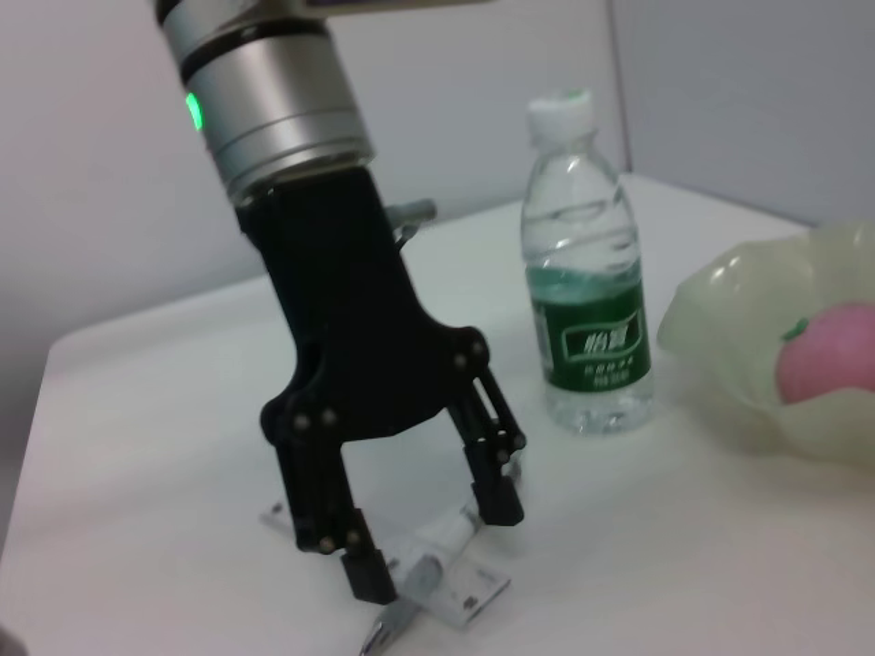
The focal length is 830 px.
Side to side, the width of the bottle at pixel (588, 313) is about 2 in.
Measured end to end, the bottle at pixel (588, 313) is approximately 7 in.
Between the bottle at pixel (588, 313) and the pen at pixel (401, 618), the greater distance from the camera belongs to the bottle.
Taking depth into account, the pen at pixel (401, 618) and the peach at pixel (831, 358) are 9 in apart.
